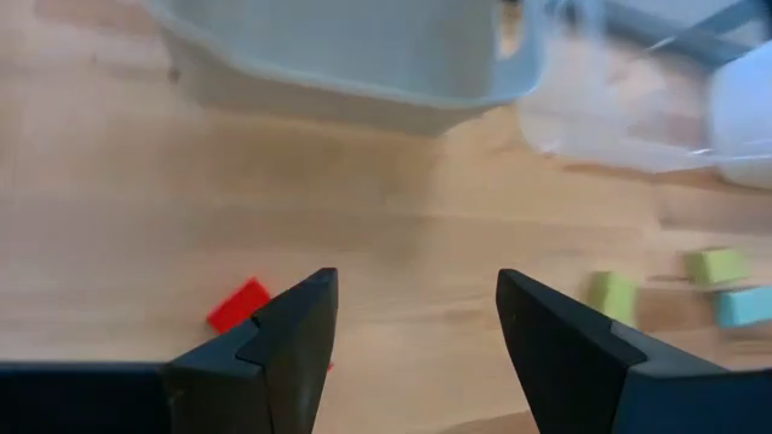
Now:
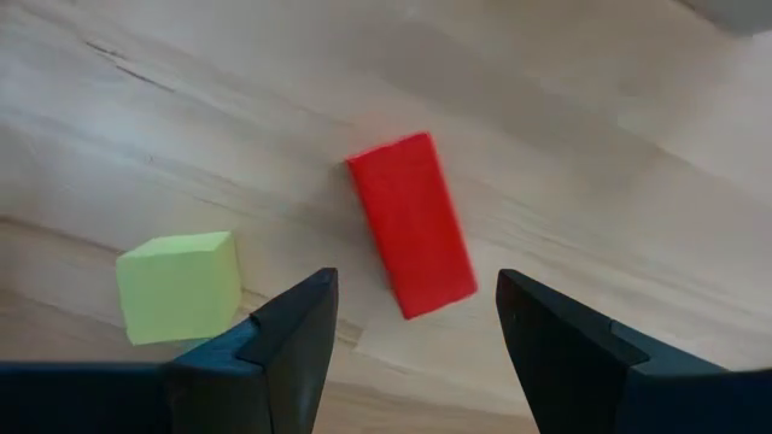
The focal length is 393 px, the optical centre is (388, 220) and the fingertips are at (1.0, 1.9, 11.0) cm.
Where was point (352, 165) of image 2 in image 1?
[210, 322]
